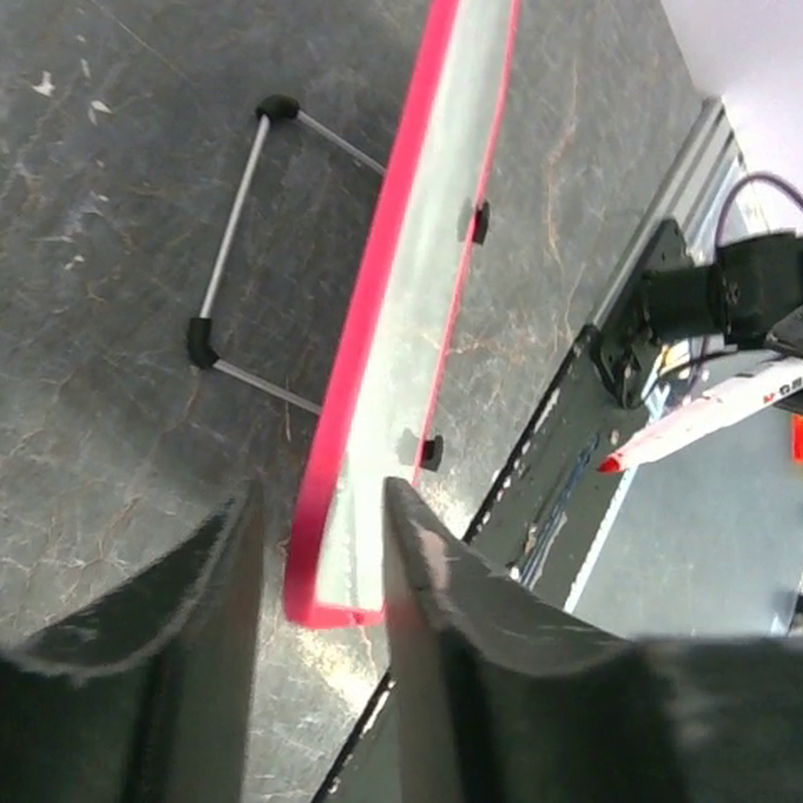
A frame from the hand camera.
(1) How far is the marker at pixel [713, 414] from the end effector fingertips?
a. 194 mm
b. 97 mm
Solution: b. 97 mm
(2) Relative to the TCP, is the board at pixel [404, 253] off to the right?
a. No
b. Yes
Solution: b. Yes
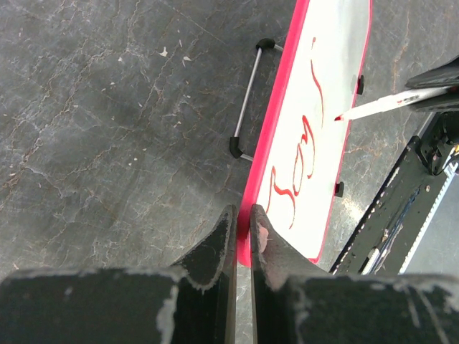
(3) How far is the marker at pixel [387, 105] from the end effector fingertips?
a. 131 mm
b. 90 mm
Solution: a. 131 mm
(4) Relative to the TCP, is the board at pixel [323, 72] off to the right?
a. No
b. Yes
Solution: b. Yes
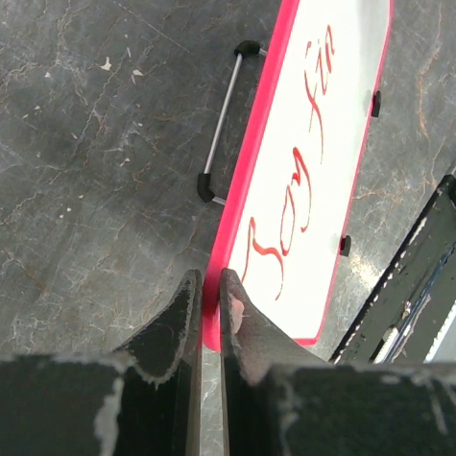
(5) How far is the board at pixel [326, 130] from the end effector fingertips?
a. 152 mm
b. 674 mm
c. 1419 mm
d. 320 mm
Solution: a. 152 mm
